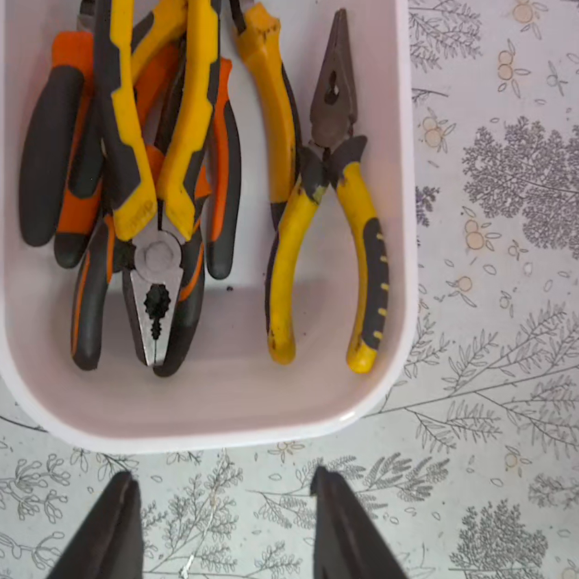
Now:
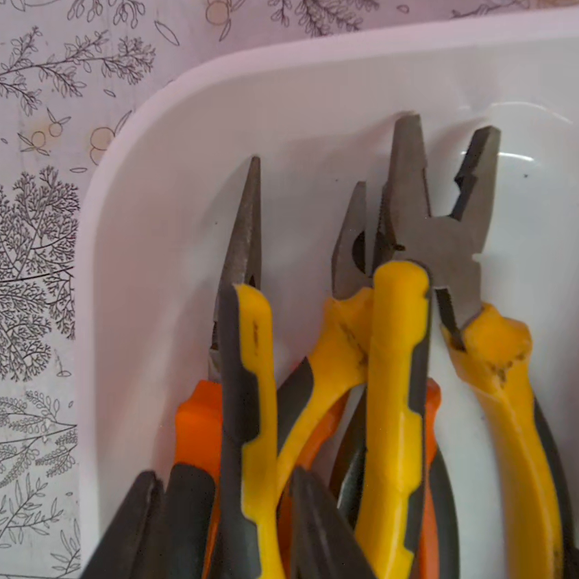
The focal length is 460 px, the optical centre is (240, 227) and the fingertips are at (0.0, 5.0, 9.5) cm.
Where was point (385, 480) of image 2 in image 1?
[196, 50]
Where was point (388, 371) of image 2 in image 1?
out of view
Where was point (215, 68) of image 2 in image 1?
out of view
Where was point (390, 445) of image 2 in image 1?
[199, 27]
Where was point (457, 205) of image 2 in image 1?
out of view
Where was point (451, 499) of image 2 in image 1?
[237, 130]
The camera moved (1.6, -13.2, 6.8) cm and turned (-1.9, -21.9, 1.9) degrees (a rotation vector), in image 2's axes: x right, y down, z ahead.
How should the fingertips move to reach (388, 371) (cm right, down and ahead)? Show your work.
Same point in image 1: out of view, so can't triangulate
Estimated depth ≈ 11.2 cm
Right of the camera ≈ 3.6 cm
Down from the camera ≈ 3.3 cm
From the fingertips = (right, down, depth) - fingertips = (3.6, 3.3, 11.2) - (0.0, 5.0, 9.5) = (3.6, -1.7, 1.7) cm
Between the fingers? no
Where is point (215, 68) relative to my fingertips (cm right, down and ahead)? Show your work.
Same point in image 1: out of view, so can't triangulate
Estimated depth ≈ 10.9 cm
Right of the camera ≈ -0.6 cm
Down from the camera ≈ -3.5 cm
From the fingertips = (right, down, depth) - fingertips = (-0.6, -3.5, 10.9) - (0.0, 5.0, 9.5) = (-0.6, -8.5, 1.4) cm
Between the fingers? no
